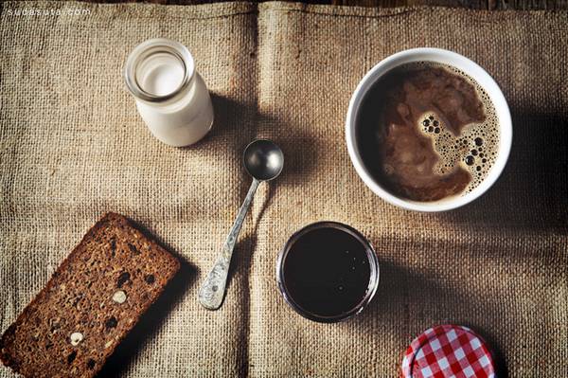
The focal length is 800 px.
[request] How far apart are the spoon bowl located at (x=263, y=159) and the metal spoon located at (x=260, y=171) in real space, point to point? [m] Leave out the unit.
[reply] 0.009
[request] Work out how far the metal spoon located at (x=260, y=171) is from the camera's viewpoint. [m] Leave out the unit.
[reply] 0.580
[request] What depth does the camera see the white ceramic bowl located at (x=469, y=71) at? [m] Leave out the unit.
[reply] 0.536
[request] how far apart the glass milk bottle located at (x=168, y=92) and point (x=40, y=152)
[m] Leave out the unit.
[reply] 0.116
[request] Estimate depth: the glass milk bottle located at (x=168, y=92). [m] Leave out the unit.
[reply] 0.550
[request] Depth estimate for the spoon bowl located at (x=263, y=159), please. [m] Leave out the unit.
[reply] 0.581
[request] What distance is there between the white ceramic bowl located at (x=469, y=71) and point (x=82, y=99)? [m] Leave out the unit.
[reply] 0.278
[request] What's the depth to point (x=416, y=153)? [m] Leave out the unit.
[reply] 0.534
